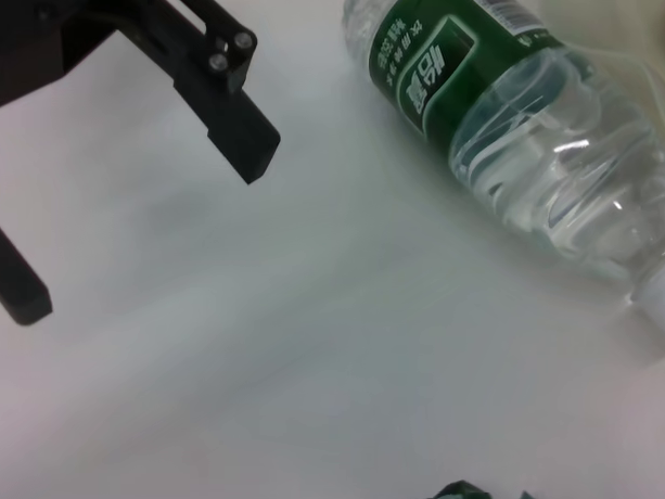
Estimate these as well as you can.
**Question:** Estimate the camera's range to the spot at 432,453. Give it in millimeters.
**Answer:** Approximately 226 millimeters.

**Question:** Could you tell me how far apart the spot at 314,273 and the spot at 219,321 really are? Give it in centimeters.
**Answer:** I'd say 4.2 centimeters.

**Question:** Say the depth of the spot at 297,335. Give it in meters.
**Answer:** Around 0.255 meters.

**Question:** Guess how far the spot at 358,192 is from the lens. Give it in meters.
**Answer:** About 0.279 meters from the camera.

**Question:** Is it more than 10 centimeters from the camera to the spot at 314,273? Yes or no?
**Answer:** yes

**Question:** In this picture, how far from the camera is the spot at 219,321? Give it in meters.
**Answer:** 0.263 meters, roughly.

